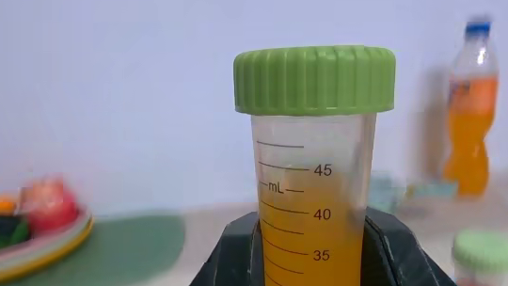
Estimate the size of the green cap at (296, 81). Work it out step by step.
Real span ≈ 3.3 cm
Opposite edges: (234, 83), (394, 78)
Apparent span = √((394 − 234)² + (83 − 78)²) = 160 px
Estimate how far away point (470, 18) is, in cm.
57.9
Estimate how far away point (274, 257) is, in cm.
8.8
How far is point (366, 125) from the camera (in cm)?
7.7
